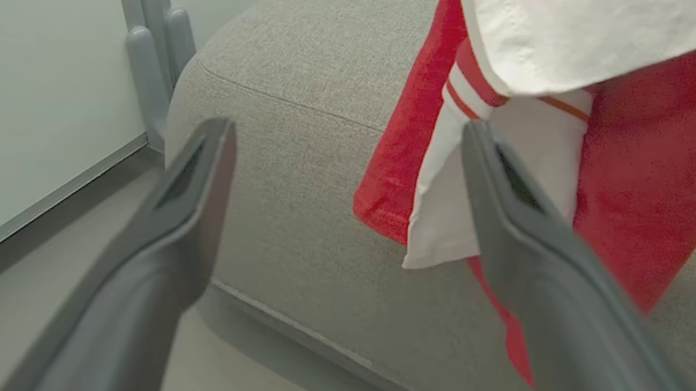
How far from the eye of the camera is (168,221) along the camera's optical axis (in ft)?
0.269

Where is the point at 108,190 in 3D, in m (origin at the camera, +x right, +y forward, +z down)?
(-0.353, 0.825, -0.008)

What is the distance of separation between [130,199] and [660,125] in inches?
29.02

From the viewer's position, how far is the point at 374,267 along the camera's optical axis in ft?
1.399

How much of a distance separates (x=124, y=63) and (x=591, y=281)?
744 mm

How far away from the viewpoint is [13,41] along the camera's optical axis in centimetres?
57.8

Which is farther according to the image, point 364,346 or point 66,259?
point 66,259

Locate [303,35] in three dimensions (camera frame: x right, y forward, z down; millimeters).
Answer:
(-37, 463, -136)

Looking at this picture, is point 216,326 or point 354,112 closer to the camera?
point 354,112

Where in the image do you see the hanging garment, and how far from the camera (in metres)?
(666, 148), 0.223 metres

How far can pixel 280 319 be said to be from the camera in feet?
1.765

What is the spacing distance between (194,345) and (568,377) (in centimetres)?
61.6

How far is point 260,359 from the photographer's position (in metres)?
0.634

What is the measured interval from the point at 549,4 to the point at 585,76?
27 mm

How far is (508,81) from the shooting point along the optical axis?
0.598ft

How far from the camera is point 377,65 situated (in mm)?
427

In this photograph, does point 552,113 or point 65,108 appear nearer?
point 552,113

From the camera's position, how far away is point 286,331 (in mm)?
572
